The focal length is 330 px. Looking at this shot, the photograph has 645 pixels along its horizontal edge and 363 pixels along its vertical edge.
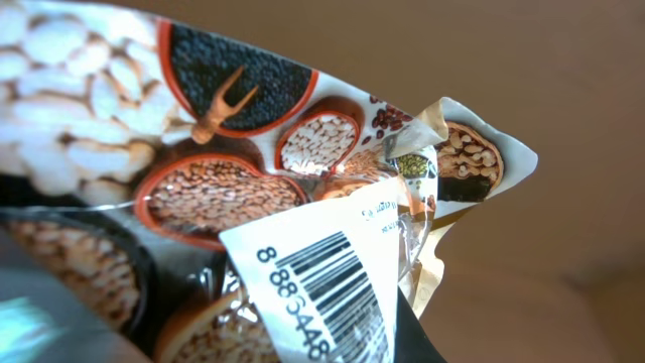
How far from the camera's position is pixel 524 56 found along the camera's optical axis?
52.3 centimetres

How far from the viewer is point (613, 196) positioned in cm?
75.7

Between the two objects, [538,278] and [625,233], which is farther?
[538,278]

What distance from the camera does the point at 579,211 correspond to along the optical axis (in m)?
0.782

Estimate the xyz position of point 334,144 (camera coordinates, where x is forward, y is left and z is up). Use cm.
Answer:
(9.6, -0.3, 1.1)

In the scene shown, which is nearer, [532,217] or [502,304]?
[532,217]

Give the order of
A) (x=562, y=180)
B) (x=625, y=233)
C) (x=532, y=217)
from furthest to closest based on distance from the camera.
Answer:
1. (x=625, y=233)
2. (x=532, y=217)
3. (x=562, y=180)

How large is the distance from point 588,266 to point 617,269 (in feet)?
0.370

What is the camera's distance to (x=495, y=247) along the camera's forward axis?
87.6cm

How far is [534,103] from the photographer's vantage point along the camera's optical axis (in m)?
0.585

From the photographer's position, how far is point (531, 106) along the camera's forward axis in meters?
0.590

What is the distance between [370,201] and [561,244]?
1.027 metres

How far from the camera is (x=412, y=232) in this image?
4.53 inches

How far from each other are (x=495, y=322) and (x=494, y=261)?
171mm

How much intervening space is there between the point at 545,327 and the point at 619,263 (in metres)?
0.323

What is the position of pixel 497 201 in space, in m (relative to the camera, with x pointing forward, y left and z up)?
(0.749, -0.399, -0.043)

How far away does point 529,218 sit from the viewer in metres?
0.795

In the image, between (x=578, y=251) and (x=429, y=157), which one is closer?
(x=429, y=157)

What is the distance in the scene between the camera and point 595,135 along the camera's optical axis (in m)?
0.636

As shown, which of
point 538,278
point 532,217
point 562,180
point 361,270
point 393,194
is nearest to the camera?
point 361,270

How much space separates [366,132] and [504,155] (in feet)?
0.190

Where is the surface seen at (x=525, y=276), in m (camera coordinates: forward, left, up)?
(0.994, -0.618, -0.289)

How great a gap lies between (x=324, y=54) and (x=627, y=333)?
115.5cm
